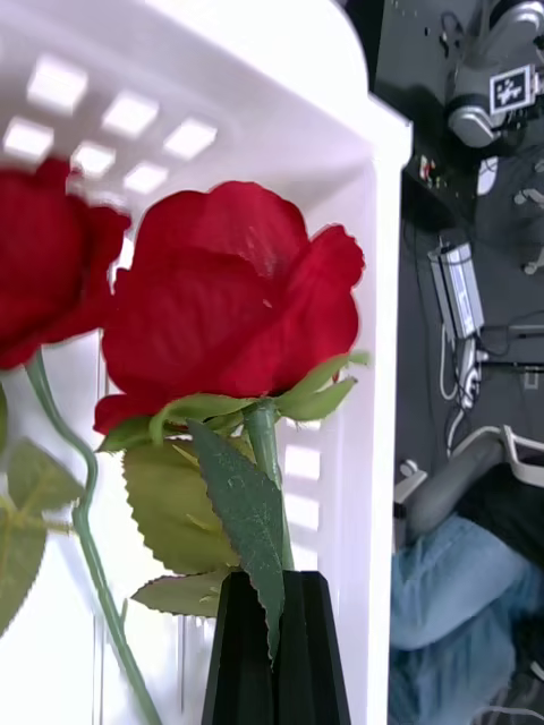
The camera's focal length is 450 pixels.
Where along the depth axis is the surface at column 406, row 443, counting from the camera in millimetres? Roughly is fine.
1784 mm
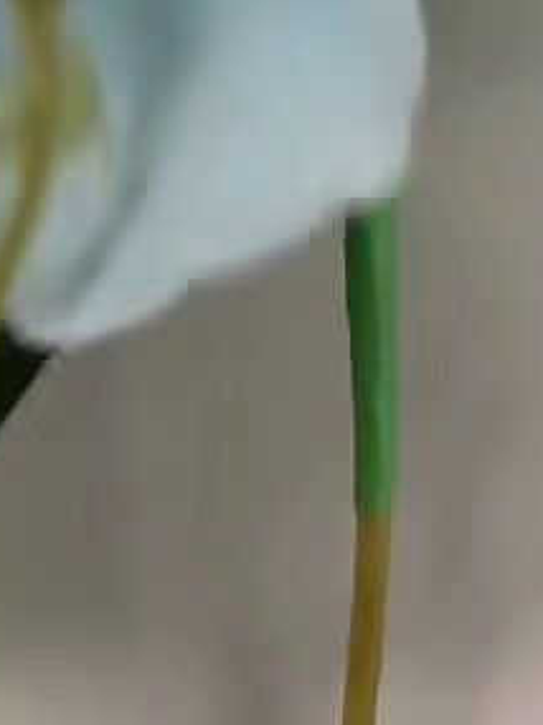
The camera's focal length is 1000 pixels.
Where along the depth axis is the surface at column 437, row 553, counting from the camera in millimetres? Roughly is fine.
125 mm
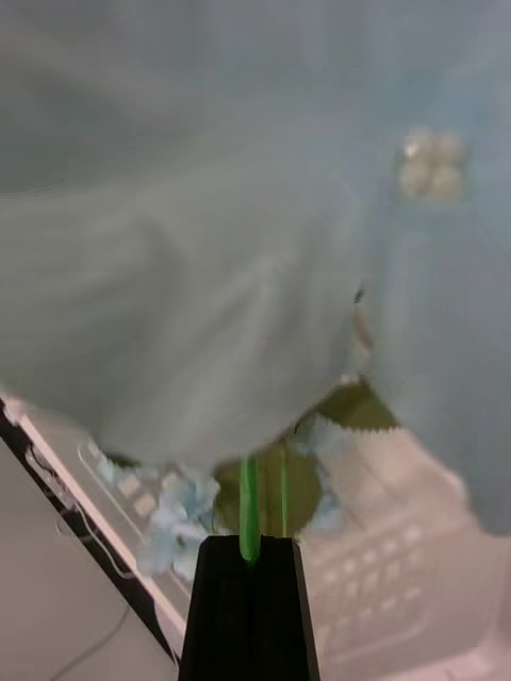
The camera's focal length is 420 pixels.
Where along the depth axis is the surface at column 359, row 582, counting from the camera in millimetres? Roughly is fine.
389 mm
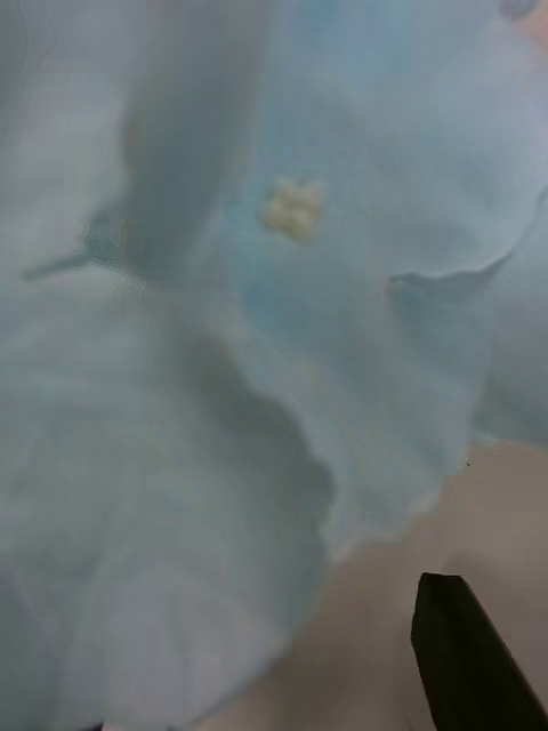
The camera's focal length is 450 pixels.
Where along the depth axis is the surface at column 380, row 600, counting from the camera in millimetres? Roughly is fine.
119 mm
